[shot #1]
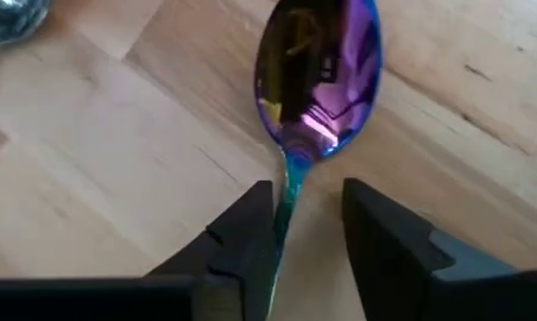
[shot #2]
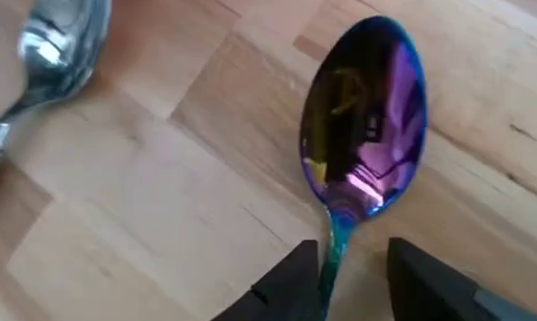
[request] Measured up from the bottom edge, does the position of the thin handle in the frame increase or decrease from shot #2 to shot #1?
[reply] Increase
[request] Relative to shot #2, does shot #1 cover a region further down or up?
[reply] Down
